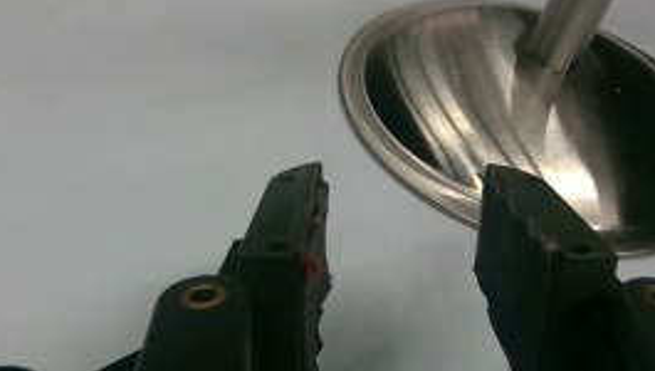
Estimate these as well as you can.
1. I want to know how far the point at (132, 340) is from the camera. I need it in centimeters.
12.4 centimeters
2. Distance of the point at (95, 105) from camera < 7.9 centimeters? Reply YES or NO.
NO
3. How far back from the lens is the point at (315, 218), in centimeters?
8.9 centimeters
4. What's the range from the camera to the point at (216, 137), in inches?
6.8 inches
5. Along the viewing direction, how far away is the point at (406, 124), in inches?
7.0 inches
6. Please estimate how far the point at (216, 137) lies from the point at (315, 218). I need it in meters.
0.093 meters
